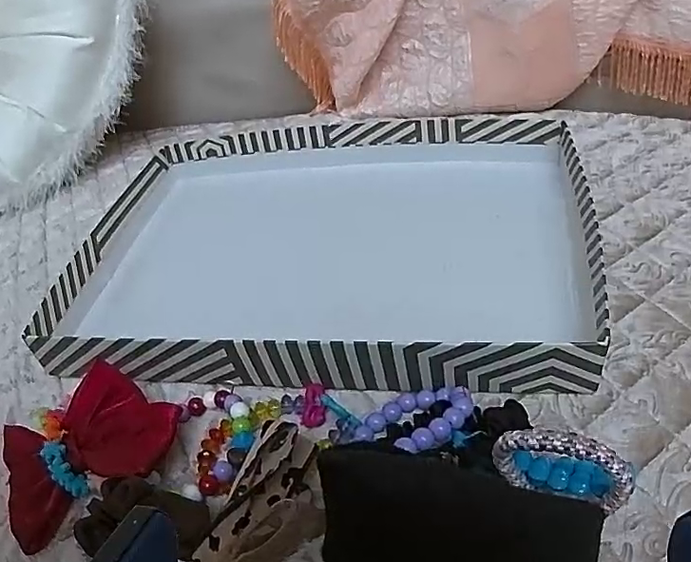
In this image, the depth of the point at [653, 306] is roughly 299 mm.
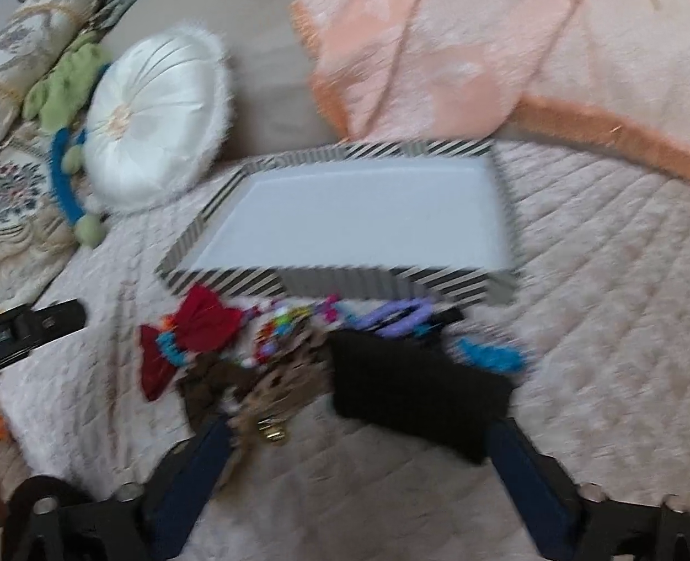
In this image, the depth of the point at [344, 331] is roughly 179 mm.
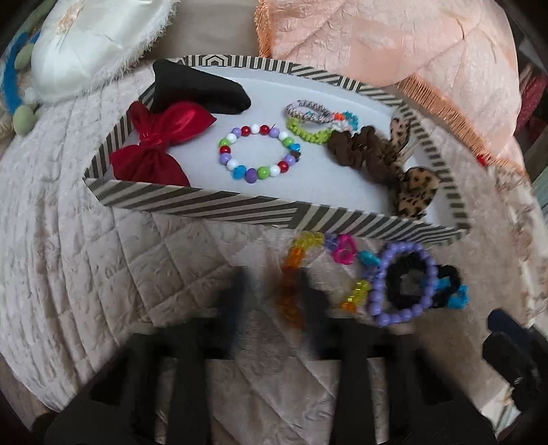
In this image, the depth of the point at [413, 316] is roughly 111 mm.
